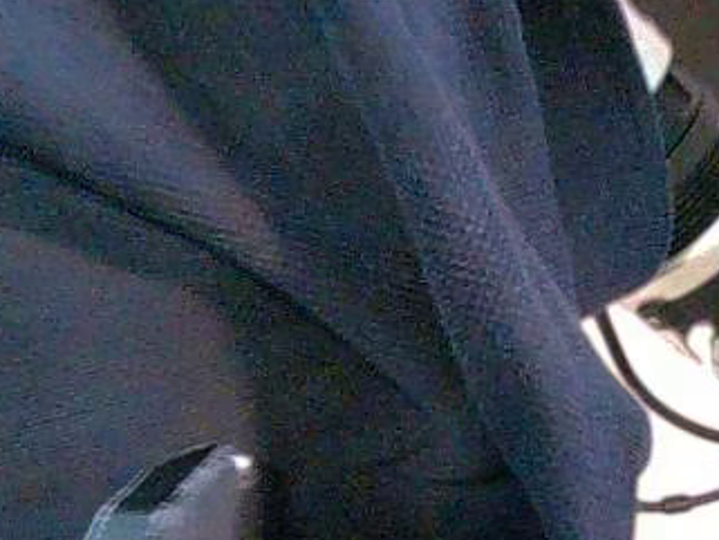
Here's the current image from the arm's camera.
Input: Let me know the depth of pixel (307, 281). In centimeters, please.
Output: 10.7 centimeters.
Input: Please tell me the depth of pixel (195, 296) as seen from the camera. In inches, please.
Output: 4.4 inches.
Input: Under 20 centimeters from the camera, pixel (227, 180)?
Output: Yes.
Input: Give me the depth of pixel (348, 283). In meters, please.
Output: 0.107 meters.
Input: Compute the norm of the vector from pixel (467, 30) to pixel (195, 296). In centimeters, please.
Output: 5.2 centimeters.
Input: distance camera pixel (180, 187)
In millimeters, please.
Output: 105 millimeters.
